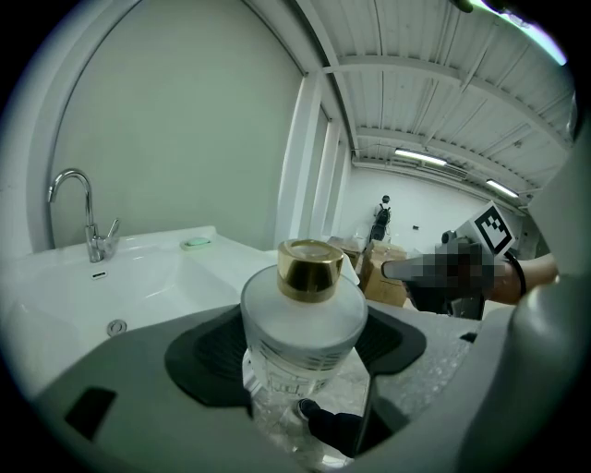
Estimate the true distance between the gold cap near (310, 268) and the point at (319, 223).
1. 1.24 metres 2. 2.37 metres
Answer: 2
depth of the gold cap near (310, 268)
1. 0.28 metres 2. 0.07 metres 3. 0.14 metres 4. 0.58 metres
Answer: 2
distance from camera to the point at (319, 210)?
1. 2.35 metres 2. 1.48 metres
Answer: 1
How far off is the point at (218, 270) from whoever took this picture?
1. 0.40 metres 2. 0.23 metres
Answer: 1
